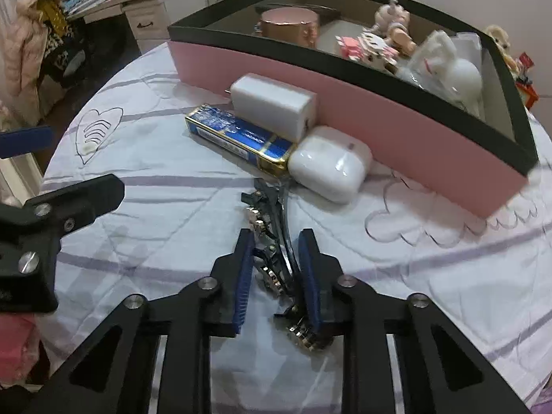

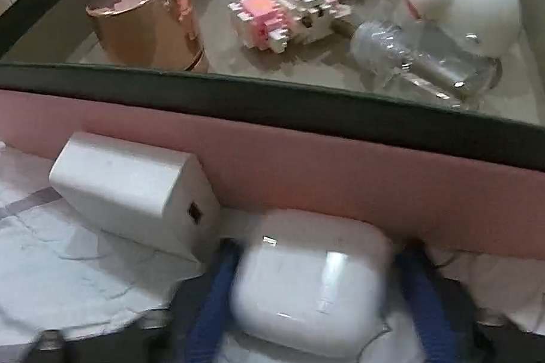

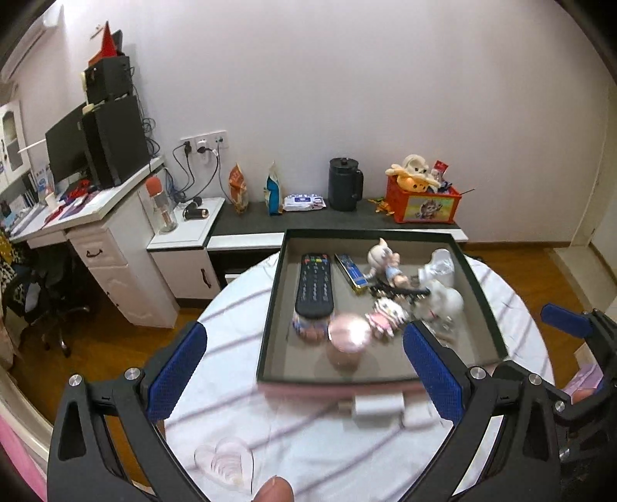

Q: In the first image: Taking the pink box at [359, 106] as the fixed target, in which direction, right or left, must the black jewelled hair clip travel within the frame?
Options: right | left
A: right
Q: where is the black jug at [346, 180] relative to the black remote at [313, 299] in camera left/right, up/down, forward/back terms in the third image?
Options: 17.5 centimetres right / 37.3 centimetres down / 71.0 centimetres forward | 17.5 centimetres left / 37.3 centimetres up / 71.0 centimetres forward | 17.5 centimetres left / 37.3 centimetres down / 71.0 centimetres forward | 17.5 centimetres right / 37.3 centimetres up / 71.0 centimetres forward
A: 17.5 centimetres right / 37.3 centimetres up / 71.0 centimetres forward
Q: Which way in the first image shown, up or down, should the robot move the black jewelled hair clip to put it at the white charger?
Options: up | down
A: up
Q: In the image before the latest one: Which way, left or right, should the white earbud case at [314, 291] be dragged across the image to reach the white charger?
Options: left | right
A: left
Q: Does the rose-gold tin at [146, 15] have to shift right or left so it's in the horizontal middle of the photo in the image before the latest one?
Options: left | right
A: right
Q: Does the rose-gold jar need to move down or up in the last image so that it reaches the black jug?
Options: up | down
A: up
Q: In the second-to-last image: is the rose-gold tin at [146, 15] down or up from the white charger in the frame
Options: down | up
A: up
